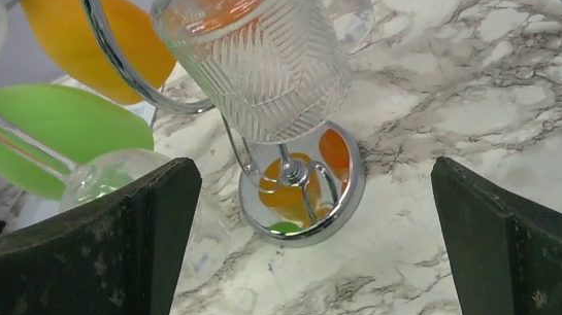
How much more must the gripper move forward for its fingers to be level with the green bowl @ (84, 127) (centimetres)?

approximately 8.5 centimetres

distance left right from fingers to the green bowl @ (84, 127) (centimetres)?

15.6 centimetres to the left

